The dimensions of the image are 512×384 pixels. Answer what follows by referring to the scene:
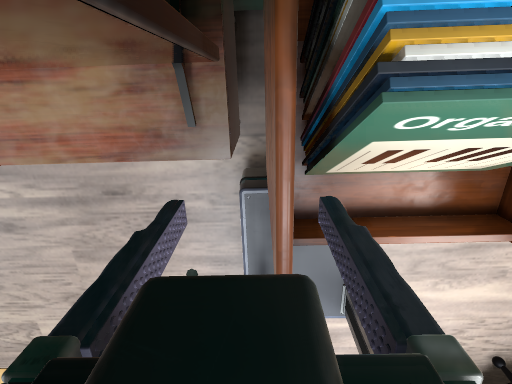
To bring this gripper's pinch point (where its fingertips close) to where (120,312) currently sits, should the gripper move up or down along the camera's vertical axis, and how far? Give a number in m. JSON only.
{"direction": "down", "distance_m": 0.028}

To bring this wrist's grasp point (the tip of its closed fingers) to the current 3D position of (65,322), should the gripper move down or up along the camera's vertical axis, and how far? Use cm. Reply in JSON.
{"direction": "down", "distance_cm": 2.7}

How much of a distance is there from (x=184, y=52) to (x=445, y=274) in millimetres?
1506

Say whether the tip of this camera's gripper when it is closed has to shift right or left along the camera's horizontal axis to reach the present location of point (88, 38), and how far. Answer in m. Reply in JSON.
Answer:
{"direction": "left", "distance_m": 0.120}

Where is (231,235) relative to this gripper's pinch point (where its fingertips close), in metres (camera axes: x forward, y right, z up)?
(1.074, -0.109, -0.186)

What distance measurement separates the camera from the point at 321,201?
15.9cm

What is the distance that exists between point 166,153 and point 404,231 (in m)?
0.48

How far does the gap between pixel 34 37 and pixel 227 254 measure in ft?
3.81

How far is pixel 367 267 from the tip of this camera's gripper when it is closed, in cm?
8.3

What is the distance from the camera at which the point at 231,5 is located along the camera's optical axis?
0.69m

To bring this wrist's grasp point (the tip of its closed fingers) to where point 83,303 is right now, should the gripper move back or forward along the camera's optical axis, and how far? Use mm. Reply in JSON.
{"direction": "back", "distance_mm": 81}

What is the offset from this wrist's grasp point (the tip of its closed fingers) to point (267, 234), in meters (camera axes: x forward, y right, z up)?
(0.771, 0.042, -0.134)

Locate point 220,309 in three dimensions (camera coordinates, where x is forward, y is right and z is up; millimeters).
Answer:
(42, -5, -18)

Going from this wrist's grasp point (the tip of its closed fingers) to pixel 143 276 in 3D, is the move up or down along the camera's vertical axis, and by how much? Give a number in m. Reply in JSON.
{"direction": "down", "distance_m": 0.022}

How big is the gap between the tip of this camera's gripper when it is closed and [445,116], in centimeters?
15.2

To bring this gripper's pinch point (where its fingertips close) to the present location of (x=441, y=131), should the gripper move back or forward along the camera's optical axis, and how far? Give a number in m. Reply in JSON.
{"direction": "forward", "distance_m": 0.060}

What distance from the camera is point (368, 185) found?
0.49m

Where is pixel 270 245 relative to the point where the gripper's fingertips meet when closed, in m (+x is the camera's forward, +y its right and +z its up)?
(0.787, 0.053, -0.175)

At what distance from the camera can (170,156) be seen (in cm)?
59.4

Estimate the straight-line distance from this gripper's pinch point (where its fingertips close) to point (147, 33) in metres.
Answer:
0.14
